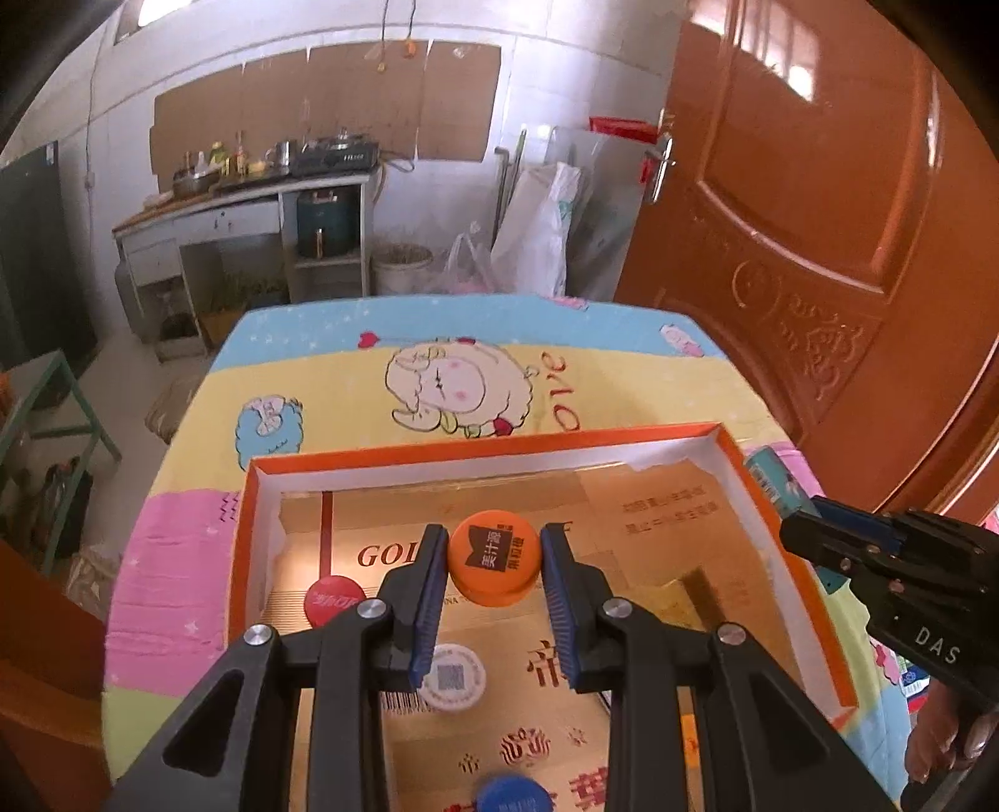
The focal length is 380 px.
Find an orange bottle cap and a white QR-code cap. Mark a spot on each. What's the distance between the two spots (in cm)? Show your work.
Orange bottle cap: at (494, 551), depth: about 11.5 cm
White QR-code cap: at (452, 686), depth: about 12.7 cm
Offset in the image plane: about 6.5 cm
Depth offset = 12.7 - 11.5 = 1.2 cm
Distance = sqrt(offset in the image plane^2 + depth offset^2) = sqrt(6.5^2 + 1.2^2) = 6.6 cm
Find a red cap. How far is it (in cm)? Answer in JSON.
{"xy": [334, 593], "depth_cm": 14.6}
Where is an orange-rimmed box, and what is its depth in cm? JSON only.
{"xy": [709, 446], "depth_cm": 24.2}
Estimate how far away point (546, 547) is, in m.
0.109
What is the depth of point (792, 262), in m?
0.435
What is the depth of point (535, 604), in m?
0.167
